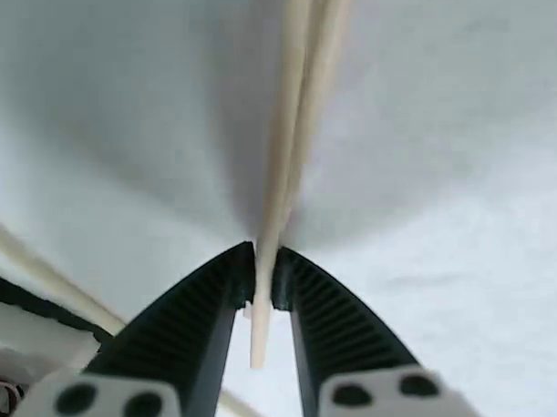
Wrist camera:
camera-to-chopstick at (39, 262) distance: 15.8 cm
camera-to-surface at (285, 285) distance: 12.2 cm
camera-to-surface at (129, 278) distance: 15.4 cm
